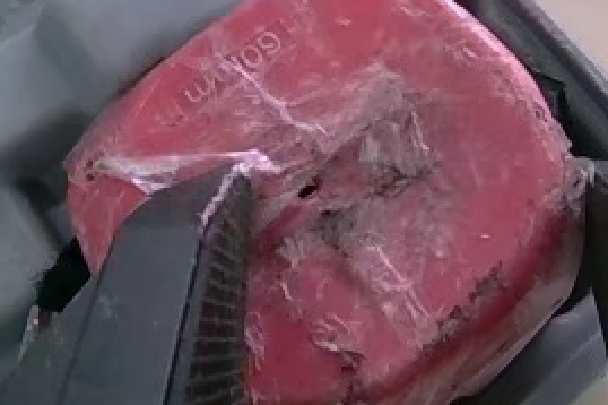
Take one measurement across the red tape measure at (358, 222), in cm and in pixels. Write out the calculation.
Actual size ≈ 5.1 cm
Edge pixels: (188, 42), (500, 372)
Size in pixels = sqrt((500 - 188)^2 + (372 - 42)^2) = 454 px
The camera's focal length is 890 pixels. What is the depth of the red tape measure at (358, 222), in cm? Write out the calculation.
Depth = focal length * actual size / size in pixels = 890 * 5.1 / 454 = 10.0 cm
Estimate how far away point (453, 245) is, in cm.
9.2
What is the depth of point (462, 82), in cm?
9.8
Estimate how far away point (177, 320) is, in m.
0.067
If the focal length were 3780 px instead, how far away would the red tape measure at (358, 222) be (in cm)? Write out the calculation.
Depth = focal length * actual size / size in pixels = 3780 * 5.1 / 454 = 42.5 cm
